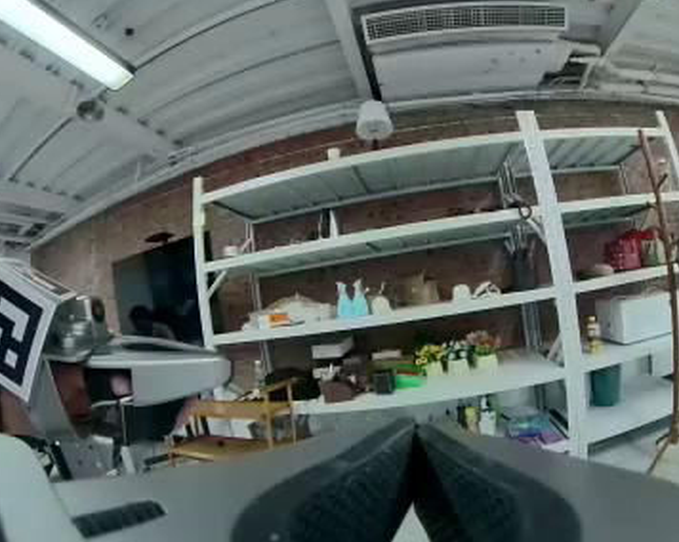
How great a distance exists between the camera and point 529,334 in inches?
64.96

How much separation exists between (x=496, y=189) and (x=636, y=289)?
54.75 inches

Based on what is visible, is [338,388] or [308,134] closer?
[338,388]

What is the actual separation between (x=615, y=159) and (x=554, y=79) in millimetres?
814

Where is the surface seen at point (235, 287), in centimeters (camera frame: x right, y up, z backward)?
(-85.5, -12.7, -242.4)

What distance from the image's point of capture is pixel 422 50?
4.942 ft

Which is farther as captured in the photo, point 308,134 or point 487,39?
point 308,134

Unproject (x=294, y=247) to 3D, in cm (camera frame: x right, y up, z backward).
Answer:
(-23.7, 12.5, -156.6)

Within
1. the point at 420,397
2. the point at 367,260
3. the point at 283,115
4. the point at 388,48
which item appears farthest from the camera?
the point at 283,115

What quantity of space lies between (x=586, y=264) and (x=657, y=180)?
983 millimetres

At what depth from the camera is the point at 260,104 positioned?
95.17 inches

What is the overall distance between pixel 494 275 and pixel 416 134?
4.031 feet

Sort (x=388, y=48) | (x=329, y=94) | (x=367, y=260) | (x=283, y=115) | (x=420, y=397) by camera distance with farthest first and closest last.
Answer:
1. (x=283, y=115)
2. (x=329, y=94)
3. (x=367, y=260)
4. (x=388, y=48)
5. (x=420, y=397)

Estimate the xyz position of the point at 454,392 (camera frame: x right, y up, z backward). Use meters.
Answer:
(0.543, -0.602, -1.265)

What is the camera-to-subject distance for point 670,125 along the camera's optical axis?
1366 mm

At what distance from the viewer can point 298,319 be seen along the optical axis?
1822mm

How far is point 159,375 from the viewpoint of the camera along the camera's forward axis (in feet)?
0.650

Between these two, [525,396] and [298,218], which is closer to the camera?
[525,396]

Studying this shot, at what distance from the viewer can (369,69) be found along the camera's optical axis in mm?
1868

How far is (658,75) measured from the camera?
1107 millimetres

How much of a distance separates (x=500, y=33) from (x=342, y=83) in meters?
1.279

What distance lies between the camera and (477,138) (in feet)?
4.266

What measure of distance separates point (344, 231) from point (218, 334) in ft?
3.597
